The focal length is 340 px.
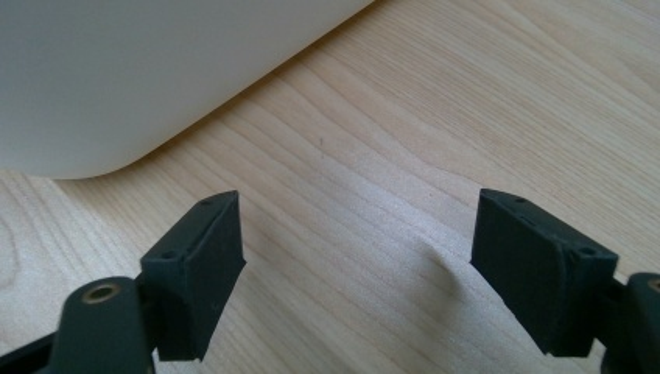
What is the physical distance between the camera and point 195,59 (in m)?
0.091

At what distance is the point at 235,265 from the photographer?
0.092m

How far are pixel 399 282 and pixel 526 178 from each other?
6.8 centimetres

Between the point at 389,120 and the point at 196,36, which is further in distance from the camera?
the point at 389,120

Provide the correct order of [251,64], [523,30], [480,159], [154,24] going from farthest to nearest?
[523,30], [480,159], [251,64], [154,24]

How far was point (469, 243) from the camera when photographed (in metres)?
0.119

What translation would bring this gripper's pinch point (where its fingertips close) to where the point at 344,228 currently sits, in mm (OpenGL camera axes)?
(-3, -8, -6)

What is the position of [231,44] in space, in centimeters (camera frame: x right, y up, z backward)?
(-2.8, 4.1, -9.6)

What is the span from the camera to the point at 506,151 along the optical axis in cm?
13.7

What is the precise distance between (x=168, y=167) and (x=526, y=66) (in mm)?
165

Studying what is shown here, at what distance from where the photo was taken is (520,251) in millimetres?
75

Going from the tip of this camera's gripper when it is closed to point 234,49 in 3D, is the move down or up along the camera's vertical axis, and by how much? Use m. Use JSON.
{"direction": "up", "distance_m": 0.047}

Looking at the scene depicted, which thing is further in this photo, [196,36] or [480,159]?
[480,159]

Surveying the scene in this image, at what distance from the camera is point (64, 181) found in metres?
0.120

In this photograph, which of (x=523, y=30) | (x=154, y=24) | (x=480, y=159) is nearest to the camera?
(x=154, y=24)

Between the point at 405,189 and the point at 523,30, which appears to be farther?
the point at 523,30

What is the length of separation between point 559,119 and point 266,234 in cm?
13.4

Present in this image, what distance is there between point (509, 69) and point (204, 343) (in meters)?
0.166

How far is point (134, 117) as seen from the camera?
8.9 centimetres

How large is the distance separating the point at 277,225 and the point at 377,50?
96 millimetres

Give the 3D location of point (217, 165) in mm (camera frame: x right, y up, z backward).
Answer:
(-42, 8, -127)

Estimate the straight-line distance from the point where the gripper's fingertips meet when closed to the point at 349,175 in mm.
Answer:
19

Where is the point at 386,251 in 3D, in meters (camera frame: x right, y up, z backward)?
(0.020, -0.022, -0.116)

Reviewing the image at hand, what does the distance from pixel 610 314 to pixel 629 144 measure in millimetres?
119

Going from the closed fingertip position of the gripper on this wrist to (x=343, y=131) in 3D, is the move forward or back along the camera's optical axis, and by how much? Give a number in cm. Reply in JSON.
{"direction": "forward", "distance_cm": 2.4}

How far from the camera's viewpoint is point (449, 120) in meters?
0.142

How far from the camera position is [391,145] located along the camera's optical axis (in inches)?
5.32
